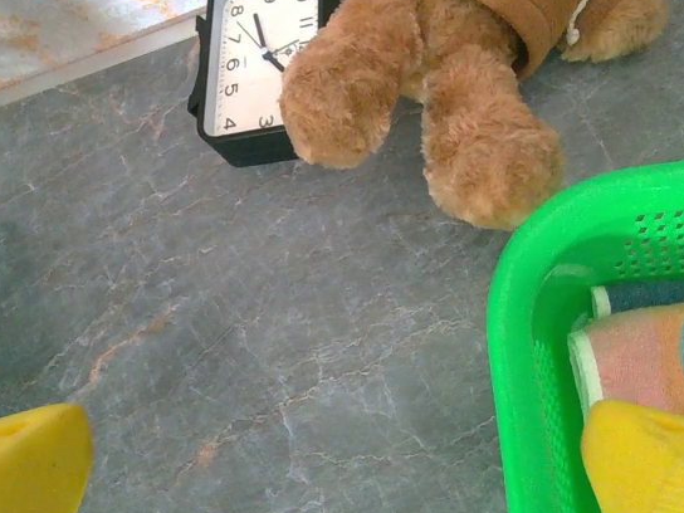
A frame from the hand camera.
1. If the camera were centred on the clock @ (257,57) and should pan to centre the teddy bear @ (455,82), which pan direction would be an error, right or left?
Left
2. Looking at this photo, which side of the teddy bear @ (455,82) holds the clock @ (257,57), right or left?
Left
